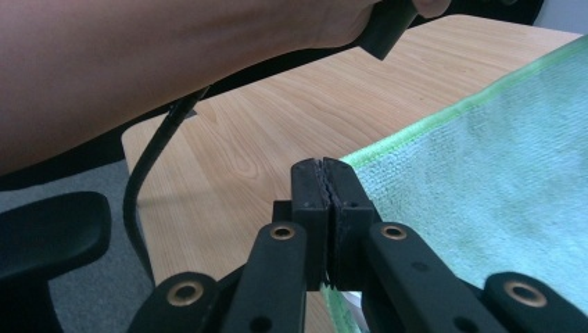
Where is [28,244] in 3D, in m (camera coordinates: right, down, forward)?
(-0.217, 0.064, 0.245)

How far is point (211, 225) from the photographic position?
23.2cm

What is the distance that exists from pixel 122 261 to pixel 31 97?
1.052 metres

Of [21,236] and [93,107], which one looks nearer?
[93,107]

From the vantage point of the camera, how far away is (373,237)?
2.70 inches

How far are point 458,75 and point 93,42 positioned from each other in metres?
0.380

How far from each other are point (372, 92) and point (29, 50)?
31.6 centimetres

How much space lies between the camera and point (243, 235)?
221 mm

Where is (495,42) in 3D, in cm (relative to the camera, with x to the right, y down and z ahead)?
(29.4, -18.0, 43.5)

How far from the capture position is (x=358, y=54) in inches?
18.03

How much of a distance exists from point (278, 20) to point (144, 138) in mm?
258

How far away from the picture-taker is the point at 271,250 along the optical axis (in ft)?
0.210

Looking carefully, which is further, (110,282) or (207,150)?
(110,282)

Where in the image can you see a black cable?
[149,167]

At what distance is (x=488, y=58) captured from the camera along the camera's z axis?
396 millimetres

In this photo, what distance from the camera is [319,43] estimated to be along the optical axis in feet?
0.532

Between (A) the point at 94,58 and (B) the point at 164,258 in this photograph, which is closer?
(A) the point at 94,58

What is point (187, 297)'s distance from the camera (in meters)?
0.055
